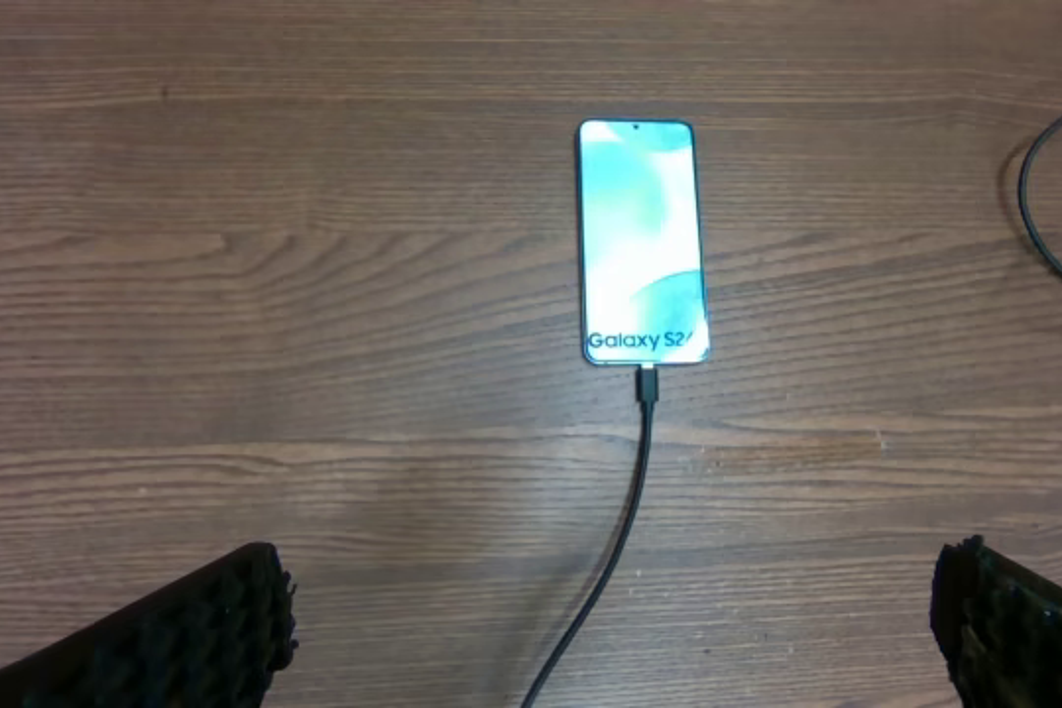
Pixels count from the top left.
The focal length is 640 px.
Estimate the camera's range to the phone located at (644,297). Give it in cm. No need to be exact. 39
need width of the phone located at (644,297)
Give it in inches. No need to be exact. 3
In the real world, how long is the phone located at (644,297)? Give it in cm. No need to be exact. 16
